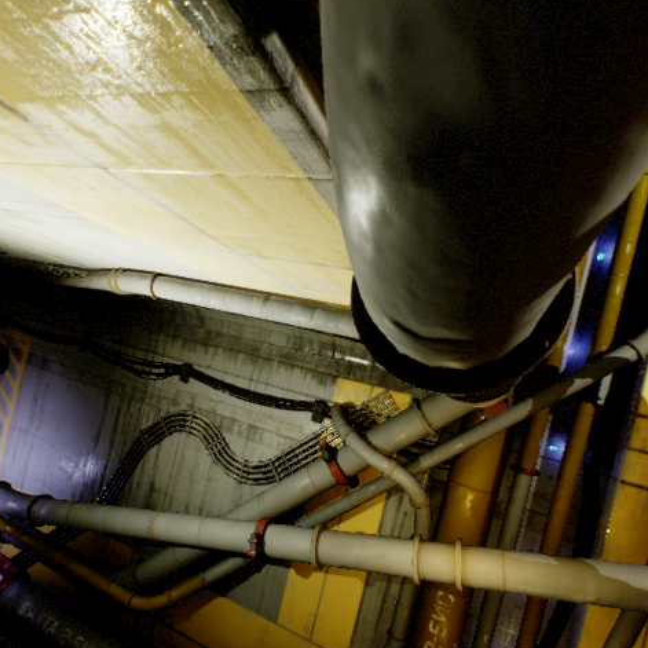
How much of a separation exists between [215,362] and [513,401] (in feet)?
17.7

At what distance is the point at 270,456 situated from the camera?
7.88 m

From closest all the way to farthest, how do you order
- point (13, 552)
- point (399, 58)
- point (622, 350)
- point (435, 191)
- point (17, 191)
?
point (399, 58), point (435, 191), point (17, 191), point (622, 350), point (13, 552)

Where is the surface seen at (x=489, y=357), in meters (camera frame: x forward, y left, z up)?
(1.21, -0.44, -0.09)

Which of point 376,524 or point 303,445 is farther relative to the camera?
point 303,445

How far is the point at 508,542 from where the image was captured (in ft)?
21.0

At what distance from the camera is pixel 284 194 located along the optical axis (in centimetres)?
185

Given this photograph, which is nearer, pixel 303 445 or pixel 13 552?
pixel 303 445

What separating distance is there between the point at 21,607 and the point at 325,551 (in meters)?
6.55

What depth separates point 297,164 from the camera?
1.55 metres

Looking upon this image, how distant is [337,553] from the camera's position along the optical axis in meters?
5.96

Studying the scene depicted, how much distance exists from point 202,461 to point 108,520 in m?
1.95

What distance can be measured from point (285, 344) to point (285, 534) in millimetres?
3334

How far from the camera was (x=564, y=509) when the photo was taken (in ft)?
20.6

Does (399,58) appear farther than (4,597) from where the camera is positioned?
No

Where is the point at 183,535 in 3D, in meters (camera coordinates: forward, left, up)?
(6.83, 2.33, -3.51)

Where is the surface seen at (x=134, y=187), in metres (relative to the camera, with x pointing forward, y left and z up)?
(2.21, 0.95, 0.67)

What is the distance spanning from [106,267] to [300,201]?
16.2 ft

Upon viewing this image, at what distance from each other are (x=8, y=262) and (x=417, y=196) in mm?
9133

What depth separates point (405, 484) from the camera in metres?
6.31

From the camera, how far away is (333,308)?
425cm

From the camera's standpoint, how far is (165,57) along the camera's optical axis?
1.14 metres

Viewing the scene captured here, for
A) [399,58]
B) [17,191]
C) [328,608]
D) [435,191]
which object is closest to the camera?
[399,58]
